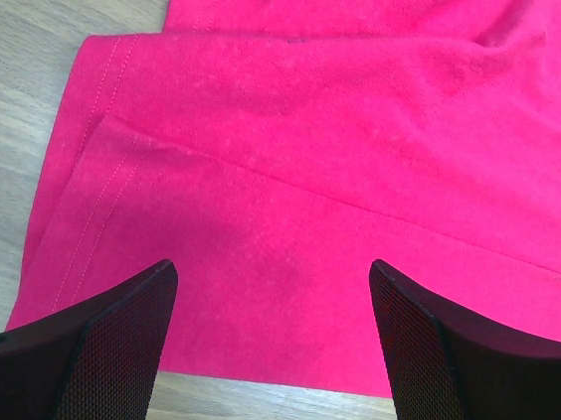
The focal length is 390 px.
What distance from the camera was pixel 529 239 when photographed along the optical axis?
0.952ft

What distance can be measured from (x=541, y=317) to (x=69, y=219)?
0.336m

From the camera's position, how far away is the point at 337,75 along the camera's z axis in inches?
8.59

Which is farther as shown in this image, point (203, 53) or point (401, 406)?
point (203, 53)

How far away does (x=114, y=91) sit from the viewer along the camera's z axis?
18.6 cm

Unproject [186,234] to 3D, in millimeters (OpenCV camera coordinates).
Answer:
(-50, 13, 207)

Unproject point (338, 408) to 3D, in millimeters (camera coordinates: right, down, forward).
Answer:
(37, 127, 244)

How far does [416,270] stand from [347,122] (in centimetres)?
10.8

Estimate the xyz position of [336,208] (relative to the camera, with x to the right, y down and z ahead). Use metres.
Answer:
(0.034, -0.001, 0.235)

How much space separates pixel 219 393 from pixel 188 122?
0.495ft

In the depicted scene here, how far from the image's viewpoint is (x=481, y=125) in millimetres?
269

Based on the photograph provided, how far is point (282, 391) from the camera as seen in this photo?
0.758ft

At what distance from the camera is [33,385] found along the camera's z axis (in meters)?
0.068

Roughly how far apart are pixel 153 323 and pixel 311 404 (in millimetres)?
153

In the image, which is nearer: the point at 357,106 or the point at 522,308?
the point at 357,106

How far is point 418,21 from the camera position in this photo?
0.242 meters

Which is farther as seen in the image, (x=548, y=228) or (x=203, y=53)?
(x=548, y=228)

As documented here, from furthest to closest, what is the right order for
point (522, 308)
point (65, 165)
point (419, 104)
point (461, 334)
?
point (522, 308), point (419, 104), point (65, 165), point (461, 334)

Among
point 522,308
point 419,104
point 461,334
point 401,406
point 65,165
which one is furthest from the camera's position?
point 522,308

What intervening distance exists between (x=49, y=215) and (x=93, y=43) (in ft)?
0.271

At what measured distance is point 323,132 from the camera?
9.07 inches

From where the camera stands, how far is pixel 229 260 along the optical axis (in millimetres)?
215

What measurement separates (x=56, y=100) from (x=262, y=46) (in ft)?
0.339
